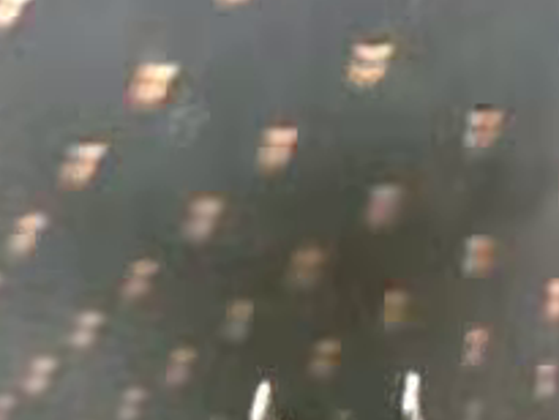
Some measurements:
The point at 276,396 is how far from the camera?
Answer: Somewhere near 171 millimetres.
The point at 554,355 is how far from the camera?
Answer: Somewhere near 155 millimetres.
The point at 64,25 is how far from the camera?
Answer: Somewhere near 104 millimetres.
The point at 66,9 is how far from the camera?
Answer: Somewhere near 102 millimetres.
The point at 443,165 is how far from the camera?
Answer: Somewhere near 119 millimetres.
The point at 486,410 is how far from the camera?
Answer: Somewhere near 171 millimetres.
